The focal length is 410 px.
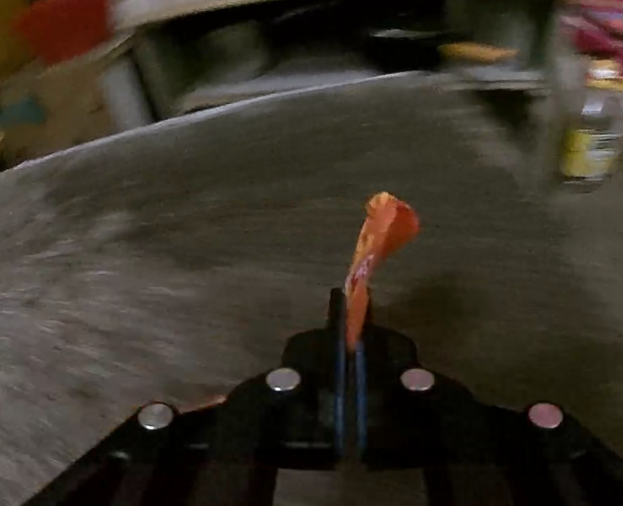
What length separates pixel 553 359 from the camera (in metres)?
0.159

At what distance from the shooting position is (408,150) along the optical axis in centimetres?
27.4

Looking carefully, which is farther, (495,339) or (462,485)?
(495,339)

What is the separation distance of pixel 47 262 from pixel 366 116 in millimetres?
275

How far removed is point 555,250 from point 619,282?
742 millimetres

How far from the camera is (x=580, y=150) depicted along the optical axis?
81.7 cm

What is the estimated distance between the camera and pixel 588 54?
2.817 feet

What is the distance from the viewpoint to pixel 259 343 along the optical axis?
20.0 centimetres

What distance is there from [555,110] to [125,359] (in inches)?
29.77

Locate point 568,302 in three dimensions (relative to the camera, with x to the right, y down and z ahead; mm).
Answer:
(125, 29, 175)

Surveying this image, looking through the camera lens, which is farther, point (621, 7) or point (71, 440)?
point (621, 7)

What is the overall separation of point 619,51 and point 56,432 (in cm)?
136.4

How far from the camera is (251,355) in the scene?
196 millimetres

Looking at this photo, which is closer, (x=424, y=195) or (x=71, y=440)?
(x=71, y=440)

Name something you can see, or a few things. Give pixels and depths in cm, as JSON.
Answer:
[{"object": "orange snack wrapper", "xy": [379, 241], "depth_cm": 12.8}]

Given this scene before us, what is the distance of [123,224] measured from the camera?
28.0cm

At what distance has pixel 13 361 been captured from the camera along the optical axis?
8.23 inches

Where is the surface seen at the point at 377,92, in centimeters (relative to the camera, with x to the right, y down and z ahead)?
(5.6, -13.8, 33.3)
